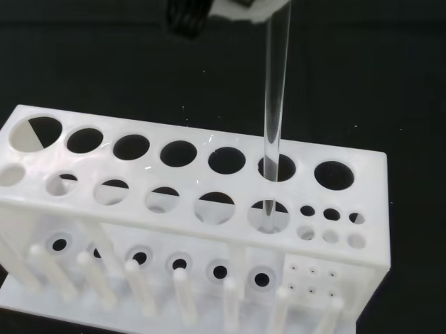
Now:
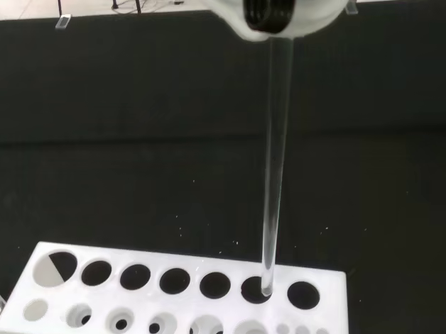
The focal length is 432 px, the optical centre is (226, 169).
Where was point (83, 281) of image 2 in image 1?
[68, 148]
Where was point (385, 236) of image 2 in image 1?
[423, 139]
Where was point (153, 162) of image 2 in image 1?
[158, 50]
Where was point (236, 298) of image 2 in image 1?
[251, 175]
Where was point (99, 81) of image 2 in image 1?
out of view
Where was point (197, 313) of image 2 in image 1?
[205, 189]
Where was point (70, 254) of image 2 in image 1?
[54, 120]
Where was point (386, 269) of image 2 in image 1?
[422, 173]
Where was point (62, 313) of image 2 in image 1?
[42, 180]
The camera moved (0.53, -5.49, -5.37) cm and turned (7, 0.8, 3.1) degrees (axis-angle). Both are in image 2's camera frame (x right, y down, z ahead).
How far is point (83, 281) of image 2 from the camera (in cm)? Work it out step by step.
Match in image 1: (68, 148)
Lens distortion: small
With the camera's turn undone = (68, 148) rotated by (-7, -0.8, -3.1) degrees = (61, 210)
Disparity in y = 210 − 281 = -71 px
Pixels from centre = 210 − 169 = 41 px
Depth = (focal length × move down − pixels from centre × move ahead) ÷ disparity = (432 × (-5.49) − 41 × (-5.37)) ÷ (-71) = (-2371.68 − (-220.17)) ÷ (-71) = -2151.51 ÷ (-71) = 30.3 cm
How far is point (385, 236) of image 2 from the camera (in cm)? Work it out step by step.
Match in image 1: (423, 139)
Lens distortion: small
With the camera's turn undone = (423, 139) rotated by (-7, -0.8, -3.1) degrees = (415, 181)
Disparity in y = 181 − 236 = -55 px
Pixels from centre = 181 − 169 = 12 px
Depth = (focal length × move down − pixels from centre × move ahead) ÷ disparity = (432 × (-5.49) − 12 × (-5.37)) ÷ (-55) = (-2371.68 − (-64.44)) ÷ (-55) = -2307.24 ÷ (-55) = 41.9 cm
